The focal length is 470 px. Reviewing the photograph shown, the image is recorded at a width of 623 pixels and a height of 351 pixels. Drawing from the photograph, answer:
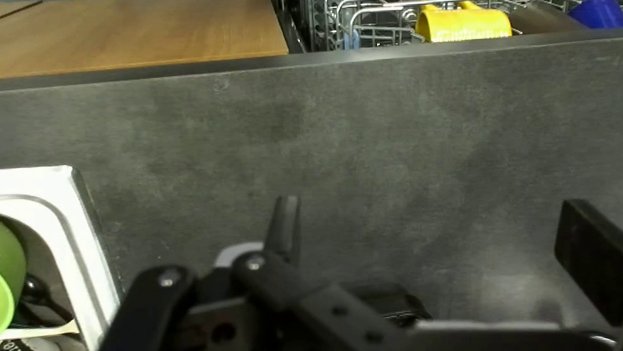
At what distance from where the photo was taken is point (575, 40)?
14.90 inches

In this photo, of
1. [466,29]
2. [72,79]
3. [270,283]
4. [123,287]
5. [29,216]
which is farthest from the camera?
[466,29]

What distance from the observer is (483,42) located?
0.384 m

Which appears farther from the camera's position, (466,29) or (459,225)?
(466,29)

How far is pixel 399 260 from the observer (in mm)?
462

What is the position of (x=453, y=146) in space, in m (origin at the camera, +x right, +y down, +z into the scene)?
(0.126, -0.026, 0.409)

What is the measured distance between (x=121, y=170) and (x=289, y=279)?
1.020 feet

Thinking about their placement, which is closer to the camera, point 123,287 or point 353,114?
point 353,114

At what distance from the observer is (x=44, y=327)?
1.967ft

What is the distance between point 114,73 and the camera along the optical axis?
0.363m

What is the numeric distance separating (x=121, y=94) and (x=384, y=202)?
23.4 cm

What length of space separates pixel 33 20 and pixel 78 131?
0.539m

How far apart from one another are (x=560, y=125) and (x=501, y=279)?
0.583 ft

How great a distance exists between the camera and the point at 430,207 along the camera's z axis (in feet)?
1.437

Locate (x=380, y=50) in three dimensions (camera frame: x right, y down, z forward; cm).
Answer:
(5.6, -10.1, 37.7)

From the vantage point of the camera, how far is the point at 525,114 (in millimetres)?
403

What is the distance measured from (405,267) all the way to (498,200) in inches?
4.42

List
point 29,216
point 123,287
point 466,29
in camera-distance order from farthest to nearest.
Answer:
point 466,29
point 123,287
point 29,216

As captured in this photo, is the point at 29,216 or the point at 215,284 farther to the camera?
the point at 29,216

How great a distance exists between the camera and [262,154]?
39.0cm

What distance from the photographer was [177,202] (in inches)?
15.77

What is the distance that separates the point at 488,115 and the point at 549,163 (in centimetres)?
8.8

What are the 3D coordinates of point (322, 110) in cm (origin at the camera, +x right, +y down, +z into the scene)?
(0.9, -5.2, 37.9)
